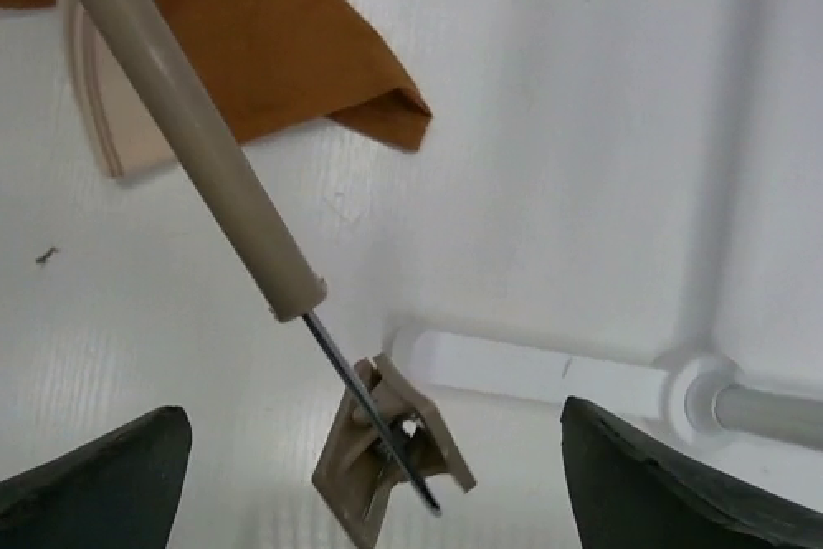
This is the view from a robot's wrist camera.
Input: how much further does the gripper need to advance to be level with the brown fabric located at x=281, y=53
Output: 24.3 cm
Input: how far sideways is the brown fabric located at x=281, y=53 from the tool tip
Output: 5.3 cm left
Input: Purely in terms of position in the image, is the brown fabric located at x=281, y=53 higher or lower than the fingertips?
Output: higher
